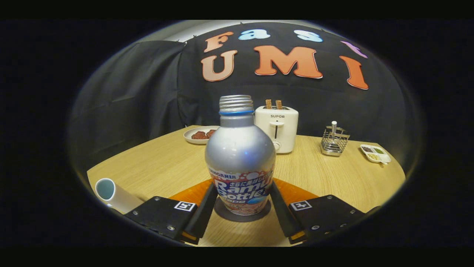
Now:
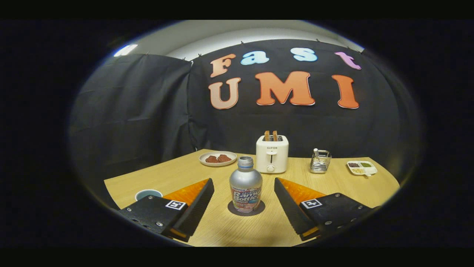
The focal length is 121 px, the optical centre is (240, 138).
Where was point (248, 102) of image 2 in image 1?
[245, 73]
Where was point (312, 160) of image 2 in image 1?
[325, 139]
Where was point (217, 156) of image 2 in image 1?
[206, 132]
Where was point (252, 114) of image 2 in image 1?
[249, 85]
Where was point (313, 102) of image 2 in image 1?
[320, 76]
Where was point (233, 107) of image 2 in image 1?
[227, 78]
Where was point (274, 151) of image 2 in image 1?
[281, 121]
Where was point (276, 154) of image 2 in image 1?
[283, 125]
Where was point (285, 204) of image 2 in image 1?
on the gripper
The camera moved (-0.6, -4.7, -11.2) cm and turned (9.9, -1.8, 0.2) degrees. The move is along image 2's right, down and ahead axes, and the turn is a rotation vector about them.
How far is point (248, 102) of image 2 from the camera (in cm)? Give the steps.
Same point in image 1: (245, 73)
Lens distortion: too large to triangulate
Estimated depth ~ 77.8 cm
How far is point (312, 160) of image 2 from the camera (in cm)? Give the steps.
Same point in image 1: (325, 139)
Lens distortion: too large to triangulate
Estimated depth ~ 44.9 cm
